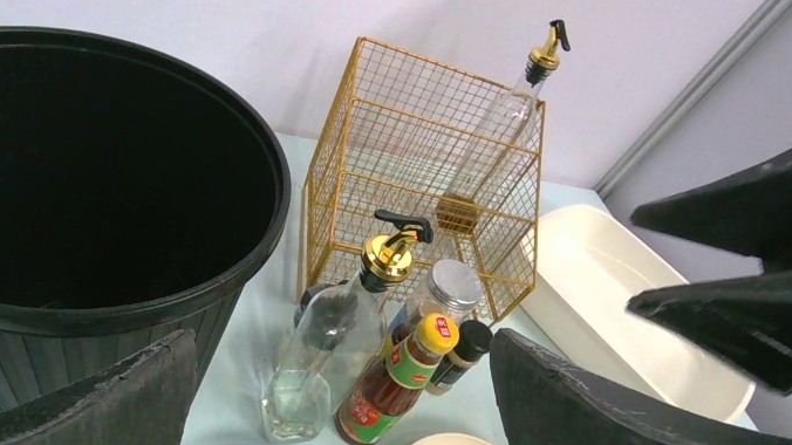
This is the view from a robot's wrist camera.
Operator: Tell me if the gold pourer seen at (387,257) is up or down from the cap seen at (436,329) in this photo.
Robot: up
Operator: If someone slid the gold pourer over to the bottle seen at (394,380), would it travel up or down in the frame?
Robot: down
Operator: What is the depth of the black-lidded jar relative to the gold pourer, as seen from the camera: closer or farther?
Robot: farther
Operator: In the wrist camera's frame, what's the left/right, up/down and forward/back translation from the black-lidded jar seen at (470,350) to the bottle seen at (394,380)? [mm]
Robot: 88 left, 12 down, 94 back
Operator: Do you think the cap seen at (436,329) is narrow enough for the gripper fingers if they open to 50 mm?
Robot: yes
